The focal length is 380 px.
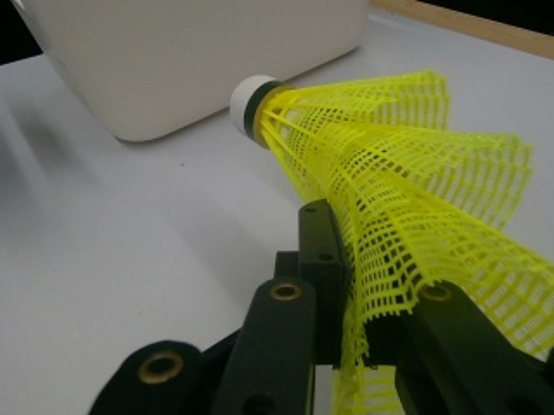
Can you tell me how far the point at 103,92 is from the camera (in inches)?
9.37

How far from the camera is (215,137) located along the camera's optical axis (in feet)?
0.889

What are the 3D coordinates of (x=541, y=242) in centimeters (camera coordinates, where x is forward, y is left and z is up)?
(17.5, -13.0, -1.8)

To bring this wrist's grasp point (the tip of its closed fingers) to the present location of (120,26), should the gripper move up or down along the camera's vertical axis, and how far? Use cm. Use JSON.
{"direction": "up", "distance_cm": 10.6}

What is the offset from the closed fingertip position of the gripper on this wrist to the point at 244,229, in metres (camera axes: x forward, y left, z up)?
(0.095, 0.035, -0.005)

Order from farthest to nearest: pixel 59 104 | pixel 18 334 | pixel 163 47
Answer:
1. pixel 59 104
2. pixel 163 47
3. pixel 18 334

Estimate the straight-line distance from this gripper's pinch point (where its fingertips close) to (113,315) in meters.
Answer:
0.123

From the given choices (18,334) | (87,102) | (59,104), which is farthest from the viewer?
(59,104)

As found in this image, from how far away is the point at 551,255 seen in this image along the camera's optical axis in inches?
6.66

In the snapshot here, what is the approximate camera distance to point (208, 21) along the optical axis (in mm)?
239

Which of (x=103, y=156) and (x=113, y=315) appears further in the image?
(x=103, y=156)

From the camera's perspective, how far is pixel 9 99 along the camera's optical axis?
346 millimetres

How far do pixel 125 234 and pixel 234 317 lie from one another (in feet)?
0.281

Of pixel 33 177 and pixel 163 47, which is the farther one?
pixel 33 177

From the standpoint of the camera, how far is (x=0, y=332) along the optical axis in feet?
0.591

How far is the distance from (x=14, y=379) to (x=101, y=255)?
2.54 inches

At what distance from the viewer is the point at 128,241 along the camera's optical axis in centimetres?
21.1

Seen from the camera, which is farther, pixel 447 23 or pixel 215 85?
pixel 447 23

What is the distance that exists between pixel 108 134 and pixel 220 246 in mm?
152

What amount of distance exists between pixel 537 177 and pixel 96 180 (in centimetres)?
27.1

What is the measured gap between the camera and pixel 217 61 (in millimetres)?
258

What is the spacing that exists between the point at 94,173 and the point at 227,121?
0.096m

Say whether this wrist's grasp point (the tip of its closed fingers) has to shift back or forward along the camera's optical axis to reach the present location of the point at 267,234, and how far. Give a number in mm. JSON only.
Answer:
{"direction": "forward", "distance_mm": 90}

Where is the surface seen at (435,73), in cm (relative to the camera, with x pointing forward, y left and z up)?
(29.7, -13.0, 11.0)

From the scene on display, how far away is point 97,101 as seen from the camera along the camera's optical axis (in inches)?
9.64

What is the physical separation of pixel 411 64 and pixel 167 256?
10.01 inches

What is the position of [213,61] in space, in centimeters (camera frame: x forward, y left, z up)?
(25.6, 4.2, 9.8)
